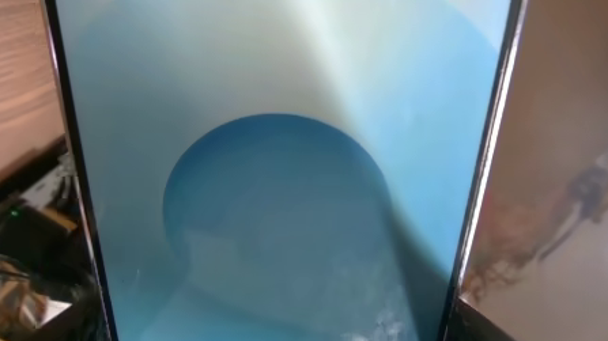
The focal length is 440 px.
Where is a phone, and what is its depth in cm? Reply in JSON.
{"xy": [282, 63], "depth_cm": 6.8}
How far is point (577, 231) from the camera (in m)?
2.051
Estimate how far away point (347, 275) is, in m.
0.084
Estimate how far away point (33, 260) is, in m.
0.468
